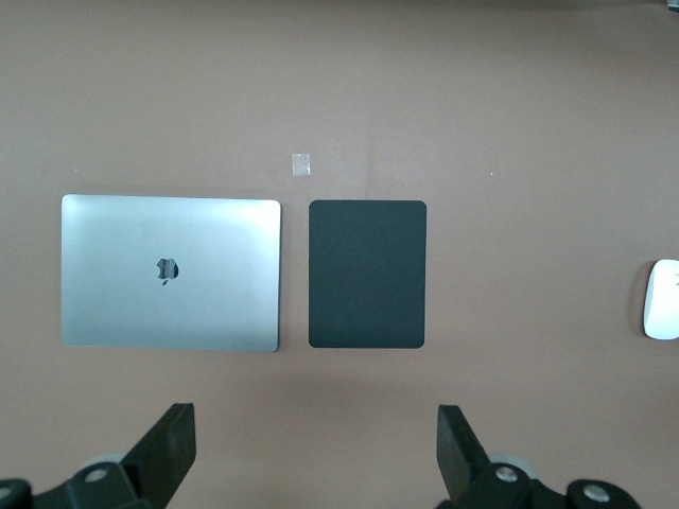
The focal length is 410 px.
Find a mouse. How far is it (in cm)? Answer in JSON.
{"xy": [662, 298], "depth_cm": 56.2}
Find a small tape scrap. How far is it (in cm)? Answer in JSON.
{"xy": [301, 165], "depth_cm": 57.0}
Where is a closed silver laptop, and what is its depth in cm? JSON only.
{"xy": [170, 271], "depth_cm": 56.6}
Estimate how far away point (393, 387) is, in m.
0.585
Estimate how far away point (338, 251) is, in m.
0.575
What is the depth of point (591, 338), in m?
0.581
